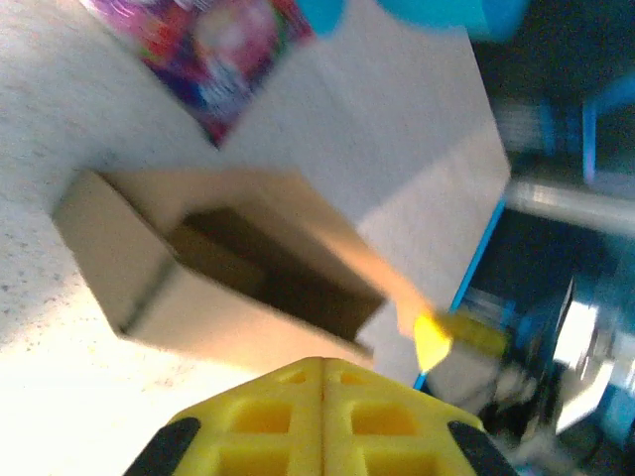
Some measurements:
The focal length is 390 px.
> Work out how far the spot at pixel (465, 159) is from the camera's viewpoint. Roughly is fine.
Close to 65 cm.
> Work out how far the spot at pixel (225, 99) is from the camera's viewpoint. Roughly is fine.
Close to 28 cm.
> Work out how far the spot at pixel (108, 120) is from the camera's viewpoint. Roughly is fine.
Close to 25 cm.
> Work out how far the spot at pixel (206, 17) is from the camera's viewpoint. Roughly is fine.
Close to 24 cm.
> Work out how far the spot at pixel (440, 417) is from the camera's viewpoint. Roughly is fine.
Close to 6 cm.
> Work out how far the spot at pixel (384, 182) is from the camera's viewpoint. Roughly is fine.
Close to 50 cm.
